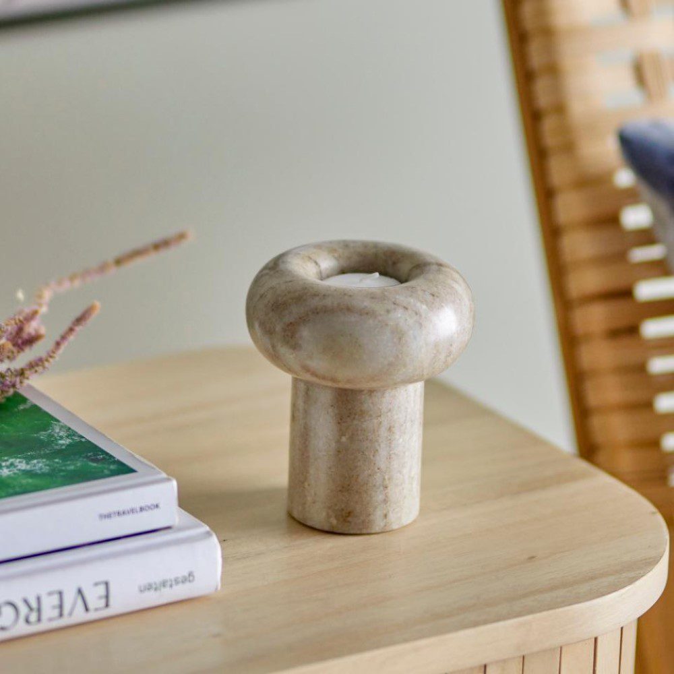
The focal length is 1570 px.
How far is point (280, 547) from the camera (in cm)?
79.2
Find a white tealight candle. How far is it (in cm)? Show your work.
Pixel: (362, 280)
Opposite edges: (325, 280), (400, 282)
Size in pixels = √((400 - 325)² + (282 - 280)²) = 75 px
Actual size ≈ 3.7 cm
Depth = focal length · actual size / size in pixels = 1570 · 3.7 / 75 = 77.5 cm
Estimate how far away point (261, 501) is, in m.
0.843
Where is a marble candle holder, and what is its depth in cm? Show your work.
Pixel: (357, 374)
Opposite edges: (353, 532), (361, 242)
Size in pixels = √((361 - 353)² + (532 - 242)²) = 290 px
Actual size ≈ 14.3 cm
Depth = focal length · actual size / size in pixels = 1570 · 14.3 / 290 = 77.4 cm
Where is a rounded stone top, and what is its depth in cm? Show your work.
Pixel: (359, 315)
Opposite edges: (246, 309), (472, 319)
Size in pixels = √((472 - 246)² + (319 - 309)²) = 226 px
Actual size ≈ 10.8 cm
Depth = focal length · actual size / size in pixels = 1570 · 10.8 / 226 = 75.0 cm
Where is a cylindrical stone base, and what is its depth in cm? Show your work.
Pixel: (355, 456)
Opposite edges: (348, 533), (360, 390)
Size in pixels = √((360 - 348)² + (533 - 390)²) = 144 px
Actual size ≈ 7.2 cm
Depth = focal length · actual size / size in pixels = 1570 · 7.2 / 144 = 78.5 cm
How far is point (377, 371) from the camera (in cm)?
74.0
